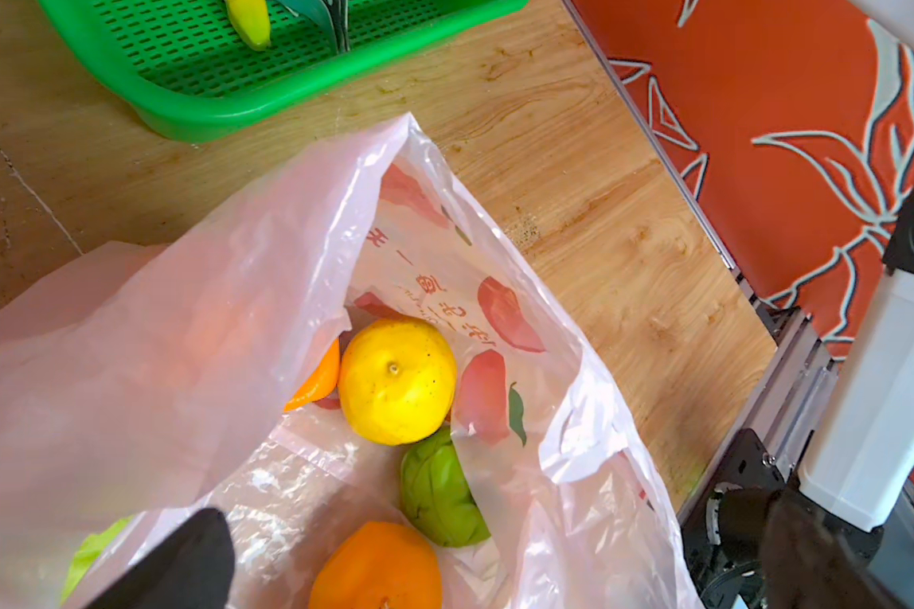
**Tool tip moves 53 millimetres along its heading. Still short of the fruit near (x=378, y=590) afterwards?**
yes

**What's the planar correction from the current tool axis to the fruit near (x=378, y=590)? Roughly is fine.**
left: 61 millimetres, down: 211 millimetres

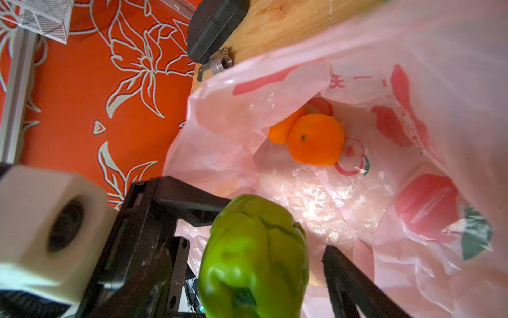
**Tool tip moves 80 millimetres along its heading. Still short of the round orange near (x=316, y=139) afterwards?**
yes

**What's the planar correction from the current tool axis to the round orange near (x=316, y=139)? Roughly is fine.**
right: 86 millimetres, up: 2 millimetres

